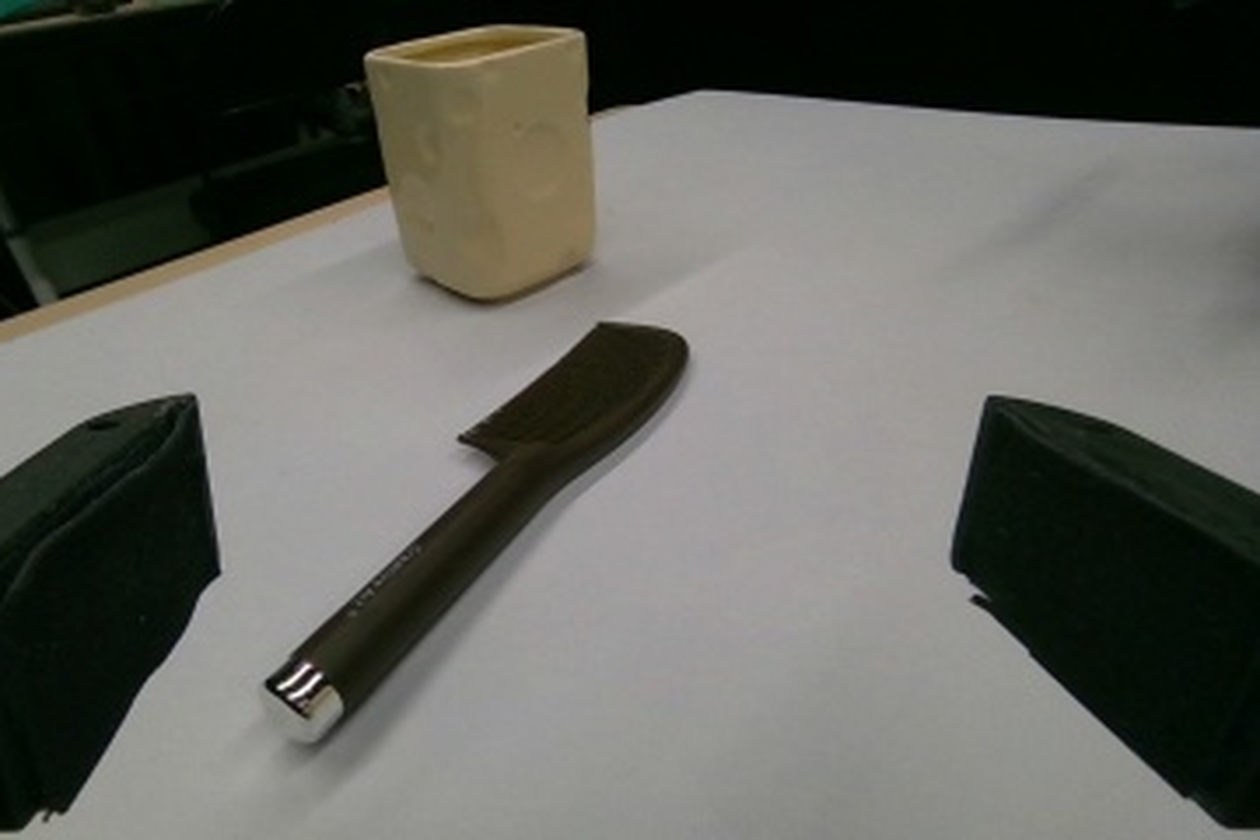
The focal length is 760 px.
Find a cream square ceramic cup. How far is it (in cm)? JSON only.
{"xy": [477, 92], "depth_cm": 30.8}
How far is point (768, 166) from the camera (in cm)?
50.4
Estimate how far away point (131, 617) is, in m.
0.075
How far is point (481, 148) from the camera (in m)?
0.320
